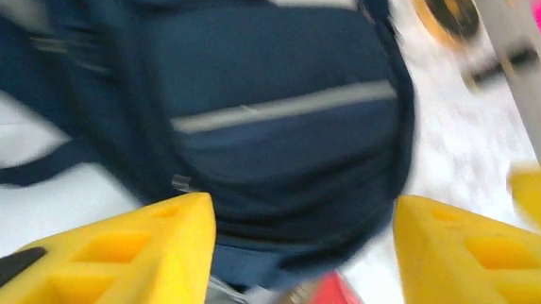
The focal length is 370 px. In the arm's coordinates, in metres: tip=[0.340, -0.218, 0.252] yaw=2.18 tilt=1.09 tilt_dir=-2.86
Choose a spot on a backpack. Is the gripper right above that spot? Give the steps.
Backpack: at (217, 57)
Where the gripper would land: (154, 256)
Error right in the image ≈ 0.020 m
Error up in the image ≈ 0.156 m
Image right, in the arm's axes = (cos(yaw), sin(yaw)) = (cos(2.18), sin(2.18)) = (-0.572, 0.820)
Image up, in the arm's axes = (-sin(yaw), cos(yaw)) = (-0.820, -0.572)
Move = error right × image right + error up × image up = 0.020 × (-0.572, 0.820) + 0.156 × (-0.820, -0.572) = (-0.139, -0.073) m
Target = tip + move = (0.340, -0.218) + (-0.139, -0.073) = (0.201, -0.291) m
Distance to move = √((-0.139)² + (-0.073)²) = 0.157 m
Lined up (within 0.02 m)? 0.157 ≥ 0.02, so no
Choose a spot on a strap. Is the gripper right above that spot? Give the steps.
Strap: at (72, 152)
Where the gripper would land: (154, 256)
Error right in the image ≈ -0.065 m
Error up in the image ≈ 0.071 m
Image right, in the arm's axes = (cos(yaw), sin(yaw)) = (cos(2.18), sin(2.18)) = (-0.572, 0.820)
Image up, in the arm's axes = (-sin(yaw), cos(yaw)) = (-0.820, -0.572)
Move = error right × image right + error up × image up = -0.065 × (-0.572, 0.820) + 0.071 × (-0.820, -0.572) = (-0.021, -0.094) m
Target = tip + move = (0.340, -0.218) + (-0.021, -0.094) = (0.319, -0.312) m
Distance to move = √((-0.021)² + (-0.094)²) = 0.096 m
Lined up (within 0.02 m)? 0.096 ≥ 0.02, so no
